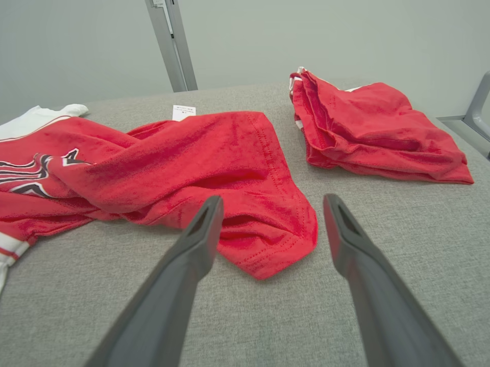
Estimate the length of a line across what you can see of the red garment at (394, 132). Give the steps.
True span ≈ 16.1 cm
Edges: (295, 115), (455, 143)
Span in pixels = √((455 − 295)² + (143 − 115)²) = 162 px
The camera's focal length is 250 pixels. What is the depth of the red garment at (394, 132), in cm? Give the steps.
Distance = focal length × true span / span in pixels = 250 × 16.1 / 162 = 24.8 cm
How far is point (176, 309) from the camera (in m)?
0.064
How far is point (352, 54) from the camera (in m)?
0.738
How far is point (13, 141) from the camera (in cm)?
31.1
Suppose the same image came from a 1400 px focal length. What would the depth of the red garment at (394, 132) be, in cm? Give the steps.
Distance = focal length × true span / span in pixels = 1400 × 16.1 / 162 = 139.1 cm
